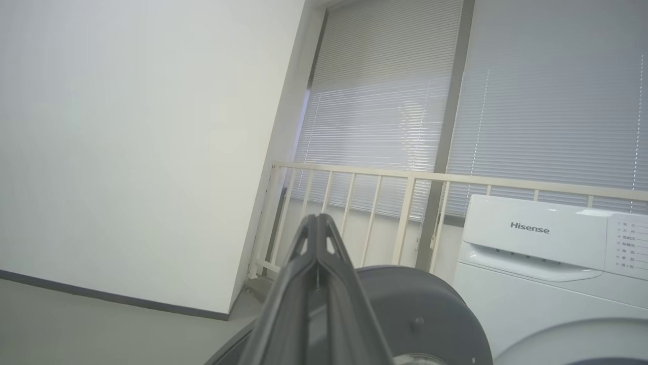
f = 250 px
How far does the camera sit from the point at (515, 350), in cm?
~36.5 cm.
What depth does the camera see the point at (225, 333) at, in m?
~1.128 m.
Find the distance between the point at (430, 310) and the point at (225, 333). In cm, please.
~118.7 cm.
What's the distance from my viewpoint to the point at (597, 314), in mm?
~316 mm.
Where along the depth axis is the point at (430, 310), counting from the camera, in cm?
~26.3 cm.
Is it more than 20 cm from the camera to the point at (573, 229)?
Yes.
